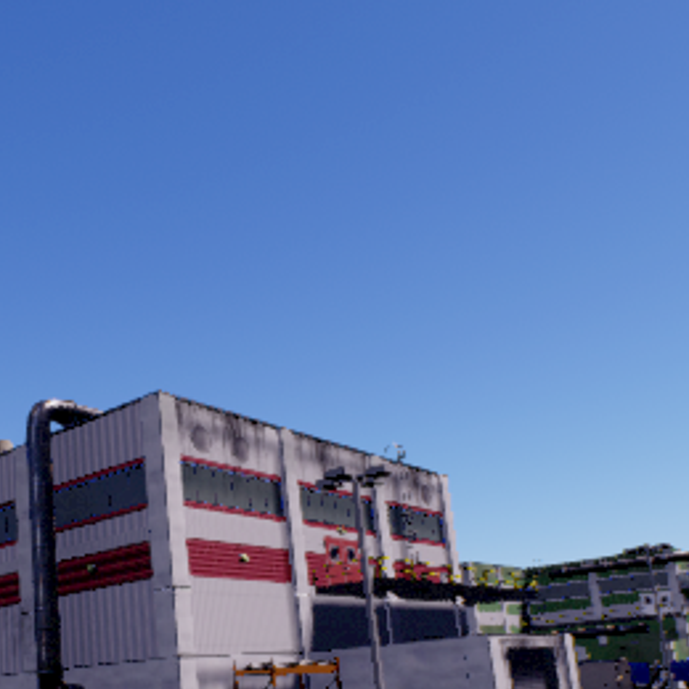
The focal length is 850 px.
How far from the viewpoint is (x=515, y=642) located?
33677 millimetres

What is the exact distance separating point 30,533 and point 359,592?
51.4 ft

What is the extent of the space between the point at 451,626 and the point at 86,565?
78.0ft

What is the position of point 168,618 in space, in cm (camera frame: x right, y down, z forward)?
(-622, 994, 2887)

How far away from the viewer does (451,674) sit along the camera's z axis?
1245 inches

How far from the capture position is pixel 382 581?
36.1m

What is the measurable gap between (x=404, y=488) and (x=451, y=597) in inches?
276

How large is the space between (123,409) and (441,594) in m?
21.9

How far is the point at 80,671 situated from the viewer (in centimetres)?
3072

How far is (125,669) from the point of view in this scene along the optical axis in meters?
29.6

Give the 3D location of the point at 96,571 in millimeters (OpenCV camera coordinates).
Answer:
(-9716, 9008, 31609)

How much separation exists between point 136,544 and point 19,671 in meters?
8.78

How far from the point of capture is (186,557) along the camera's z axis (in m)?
30.3

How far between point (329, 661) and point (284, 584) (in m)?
3.80

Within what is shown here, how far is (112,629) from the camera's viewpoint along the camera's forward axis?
30.4 m

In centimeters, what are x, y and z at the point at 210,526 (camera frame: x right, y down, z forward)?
(-519, 722, 3241)

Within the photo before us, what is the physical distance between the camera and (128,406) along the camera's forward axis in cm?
3288

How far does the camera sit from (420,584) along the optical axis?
39.0m
